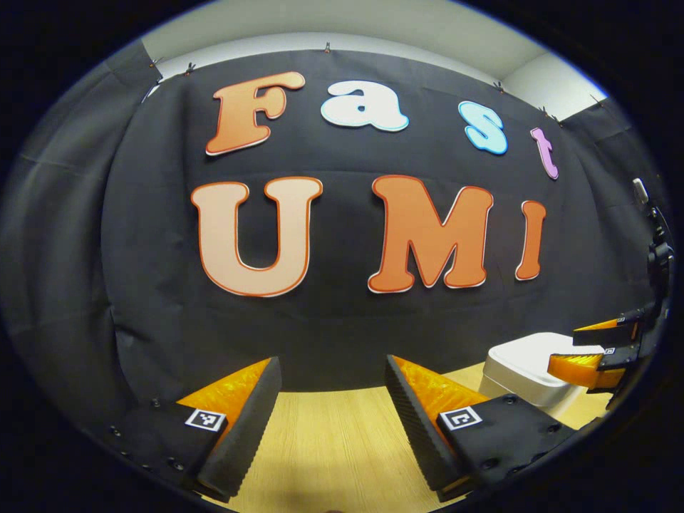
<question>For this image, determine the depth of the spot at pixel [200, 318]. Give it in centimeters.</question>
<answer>44.6 cm</answer>
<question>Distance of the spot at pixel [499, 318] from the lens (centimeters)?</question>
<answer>56.3 cm</answer>
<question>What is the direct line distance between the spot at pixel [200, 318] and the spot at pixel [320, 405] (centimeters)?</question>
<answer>43.0 cm</answer>
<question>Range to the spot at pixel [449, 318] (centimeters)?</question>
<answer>54.4 cm</answer>
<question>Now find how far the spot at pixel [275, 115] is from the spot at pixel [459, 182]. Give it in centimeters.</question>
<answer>50.1 cm</answer>
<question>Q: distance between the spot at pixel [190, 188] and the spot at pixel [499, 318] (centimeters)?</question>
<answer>95.0 cm</answer>
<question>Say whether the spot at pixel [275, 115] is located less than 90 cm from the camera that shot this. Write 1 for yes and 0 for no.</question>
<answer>1</answer>
